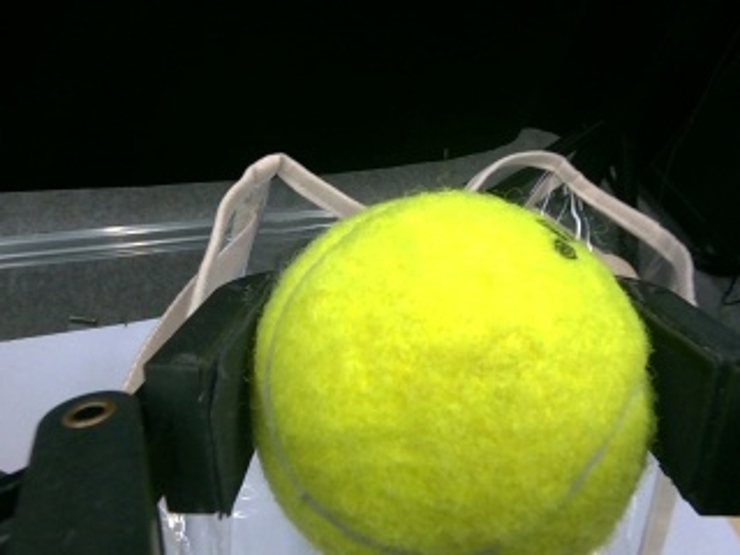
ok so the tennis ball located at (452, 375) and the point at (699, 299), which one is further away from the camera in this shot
That would be the point at (699, 299).
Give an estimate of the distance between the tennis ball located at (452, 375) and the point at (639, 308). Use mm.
41 mm or so.
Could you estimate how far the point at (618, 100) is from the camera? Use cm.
About 124.5 cm.
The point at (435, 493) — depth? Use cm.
Estimated at 6.5 cm.
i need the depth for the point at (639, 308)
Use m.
That's 0.084 m.
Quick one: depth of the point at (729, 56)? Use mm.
Roughly 1136 mm.
